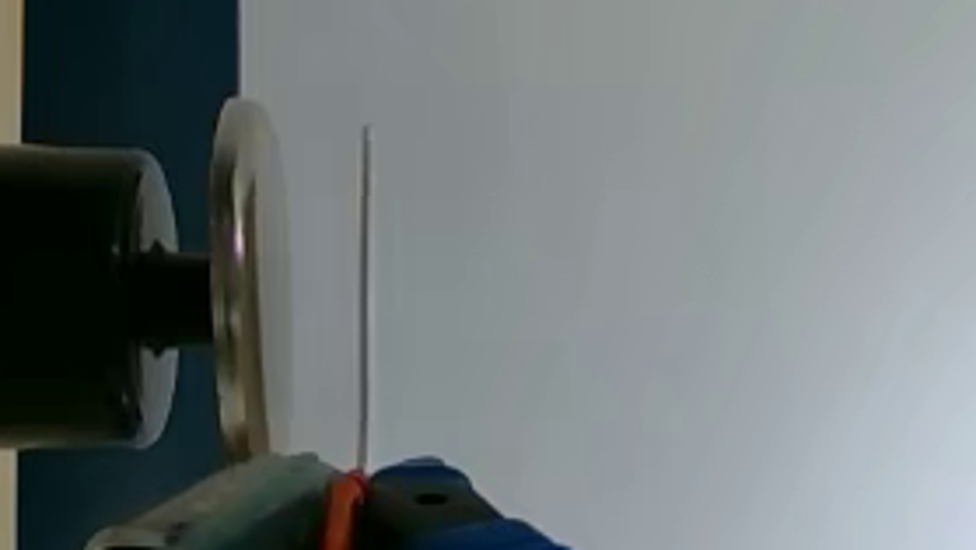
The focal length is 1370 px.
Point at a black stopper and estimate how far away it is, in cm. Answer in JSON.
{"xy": [43, 285], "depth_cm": 15.0}
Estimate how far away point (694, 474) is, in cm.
164.1
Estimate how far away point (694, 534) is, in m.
1.741
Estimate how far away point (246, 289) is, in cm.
14.7
